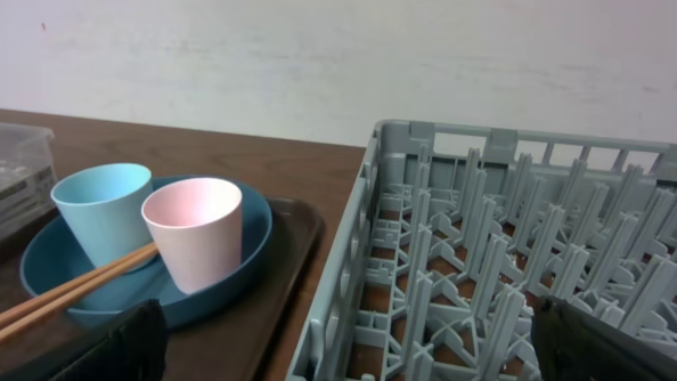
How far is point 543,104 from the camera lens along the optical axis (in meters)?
0.534

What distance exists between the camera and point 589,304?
30.6cm

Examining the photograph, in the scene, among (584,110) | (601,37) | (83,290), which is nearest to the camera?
(83,290)

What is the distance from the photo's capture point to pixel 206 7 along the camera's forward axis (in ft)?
1.909

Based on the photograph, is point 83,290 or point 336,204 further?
point 336,204

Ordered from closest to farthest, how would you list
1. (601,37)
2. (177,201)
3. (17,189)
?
(177,201), (17,189), (601,37)

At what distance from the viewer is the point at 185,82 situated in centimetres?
65.0

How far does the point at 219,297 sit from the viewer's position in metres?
0.292

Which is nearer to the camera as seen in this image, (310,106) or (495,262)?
(495,262)

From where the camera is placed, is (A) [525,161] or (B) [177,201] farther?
(A) [525,161]

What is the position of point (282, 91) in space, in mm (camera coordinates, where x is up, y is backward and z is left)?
(164, -617, 94)

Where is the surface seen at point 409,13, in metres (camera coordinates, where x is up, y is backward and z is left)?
(0.250, -0.522, -0.101)

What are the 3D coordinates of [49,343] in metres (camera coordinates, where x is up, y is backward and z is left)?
(-0.118, -0.281, 0.222)

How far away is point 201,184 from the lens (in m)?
0.321

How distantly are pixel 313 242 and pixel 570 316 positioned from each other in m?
0.327

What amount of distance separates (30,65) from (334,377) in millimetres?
841

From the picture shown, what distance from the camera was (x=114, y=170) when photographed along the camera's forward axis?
343 mm

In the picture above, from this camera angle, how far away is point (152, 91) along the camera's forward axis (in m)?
0.672

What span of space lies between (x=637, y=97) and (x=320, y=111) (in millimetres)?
456

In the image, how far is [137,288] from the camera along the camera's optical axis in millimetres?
327

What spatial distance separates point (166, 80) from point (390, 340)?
597 millimetres

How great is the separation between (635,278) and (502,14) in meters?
0.361

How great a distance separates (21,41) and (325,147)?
60.6 cm
